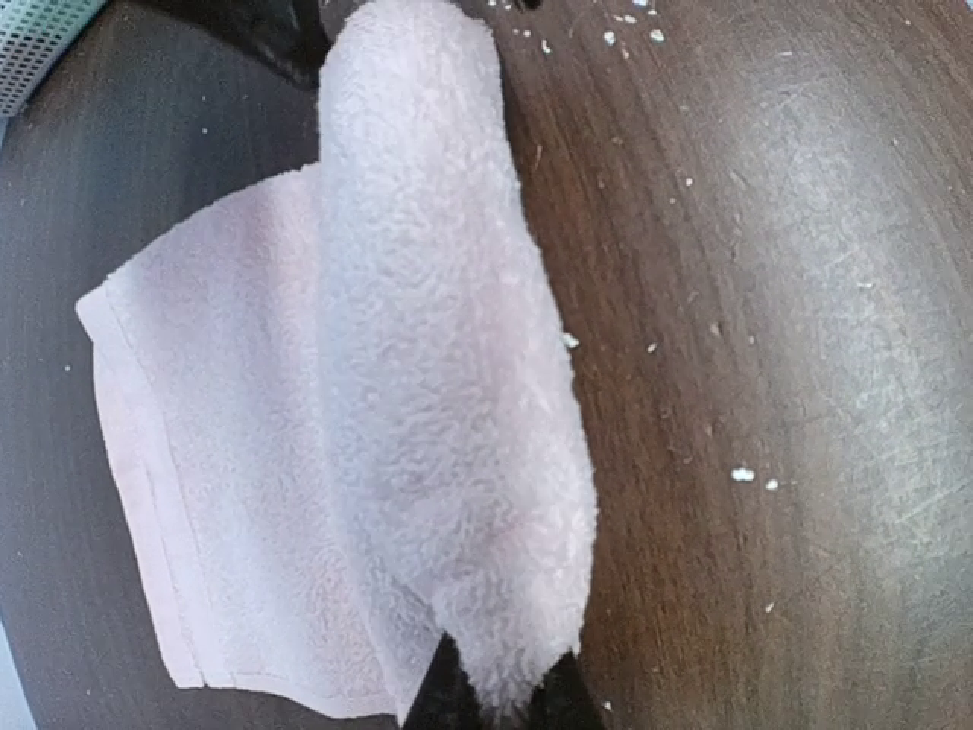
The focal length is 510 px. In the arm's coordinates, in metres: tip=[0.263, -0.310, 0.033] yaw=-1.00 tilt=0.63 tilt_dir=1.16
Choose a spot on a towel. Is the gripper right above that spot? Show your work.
Towel: pixel (400, 403)
Spot straight below the gripper: (543, 607)
Error right in the image ≈ -0.007 m
Error up in the image ≈ 0.048 m
Image right, in the arm's axes = (cos(yaw), sin(yaw)) = (cos(-1.00), sin(-1.00)) = (0.540, -0.841)
Image up, in the arm's axes = (-sin(yaw), cos(yaw)) = (0.841, 0.540)
Move = error right * image right + error up * image up = -0.007 * (0.540, -0.841) + 0.048 * (0.841, 0.540) = (0.037, 0.032) m
New position = tip + move = (0.263, -0.310) + (0.037, 0.032) = (0.300, -0.278) m
Length of the move = sqrt(0.037^2 + 0.032^2) = 0.049 m
Lined up (within 0.02 m)? 0.049 >= 0.02, so no
